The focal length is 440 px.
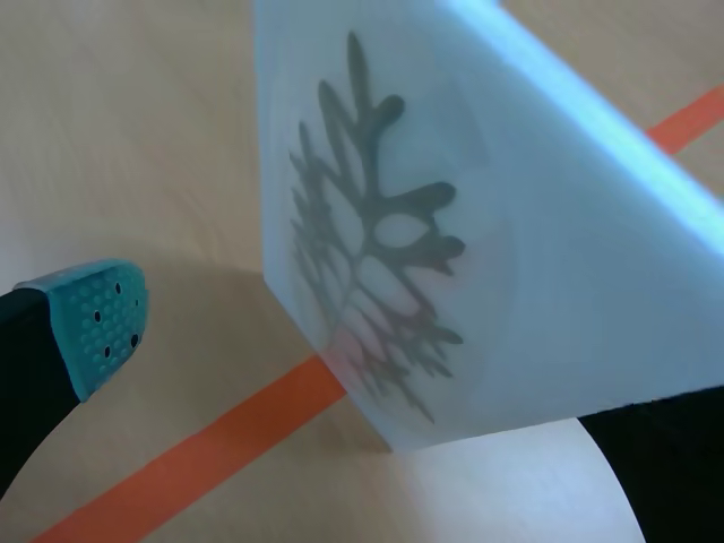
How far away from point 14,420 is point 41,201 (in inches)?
6.34

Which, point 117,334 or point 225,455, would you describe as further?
point 225,455

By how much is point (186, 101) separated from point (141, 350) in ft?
0.440

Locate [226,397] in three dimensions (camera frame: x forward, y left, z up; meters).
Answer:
(0.171, 0.055, -0.050)

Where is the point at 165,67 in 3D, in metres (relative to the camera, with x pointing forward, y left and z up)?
(0.241, 0.112, 0.111)

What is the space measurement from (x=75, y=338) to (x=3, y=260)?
0.139 m

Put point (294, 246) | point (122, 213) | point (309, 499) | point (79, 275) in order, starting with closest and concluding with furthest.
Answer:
point (79, 275)
point (294, 246)
point (309, 499)
point (122, 213)

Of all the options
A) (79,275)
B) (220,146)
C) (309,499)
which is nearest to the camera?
(79,275)

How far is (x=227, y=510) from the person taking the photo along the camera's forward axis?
155mm

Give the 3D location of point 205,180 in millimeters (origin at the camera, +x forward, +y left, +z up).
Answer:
(213, 79, 43)

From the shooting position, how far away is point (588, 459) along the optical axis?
0.176 meters

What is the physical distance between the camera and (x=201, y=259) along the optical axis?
19.5cm

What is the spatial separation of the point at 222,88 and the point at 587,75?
224 mm

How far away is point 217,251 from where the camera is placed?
0.648 feet

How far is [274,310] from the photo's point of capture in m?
0.188

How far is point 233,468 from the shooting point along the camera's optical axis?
0.161m

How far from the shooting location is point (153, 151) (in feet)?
0.710

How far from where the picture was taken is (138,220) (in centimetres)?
19.9

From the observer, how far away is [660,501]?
0.068 metres

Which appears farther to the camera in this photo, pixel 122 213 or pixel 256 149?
pixel 256 149

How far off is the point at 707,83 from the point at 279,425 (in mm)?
341

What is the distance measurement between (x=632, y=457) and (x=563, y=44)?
296 mm

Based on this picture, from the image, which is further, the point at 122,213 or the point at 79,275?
the point at 122,213
